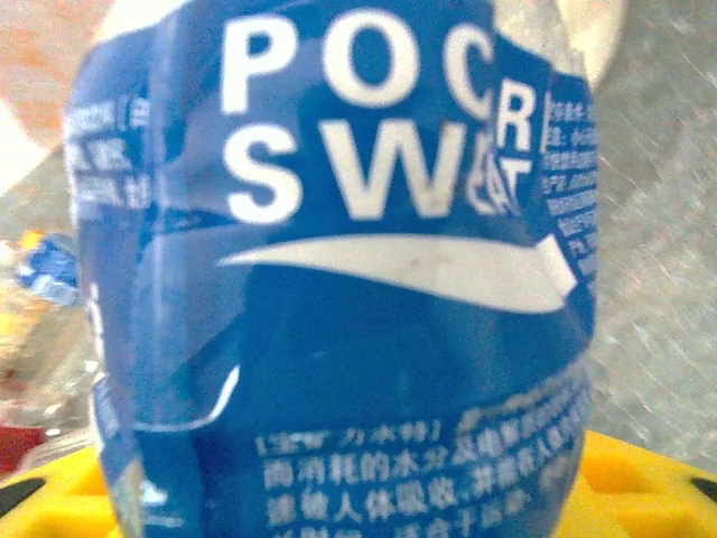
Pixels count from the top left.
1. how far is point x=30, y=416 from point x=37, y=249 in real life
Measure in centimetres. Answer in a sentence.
Point x=37, y=249 and point x=30, y=416 are 14.3 cm apart.
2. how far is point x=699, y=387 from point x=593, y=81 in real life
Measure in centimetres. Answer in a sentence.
Point x=593, y=81 and point x=699, y=387 are 17.2 cm apart.
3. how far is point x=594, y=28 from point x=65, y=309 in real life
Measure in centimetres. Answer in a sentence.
Point x=65, y=309 and point x=594, y=28 are 46.6 cm apart.
